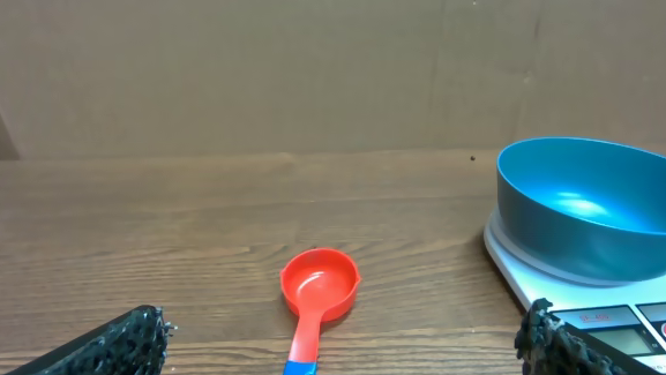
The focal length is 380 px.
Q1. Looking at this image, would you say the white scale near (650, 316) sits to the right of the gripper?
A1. yes

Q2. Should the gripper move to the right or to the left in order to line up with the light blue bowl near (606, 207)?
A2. right

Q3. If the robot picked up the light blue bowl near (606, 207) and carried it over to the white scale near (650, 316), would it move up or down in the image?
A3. down

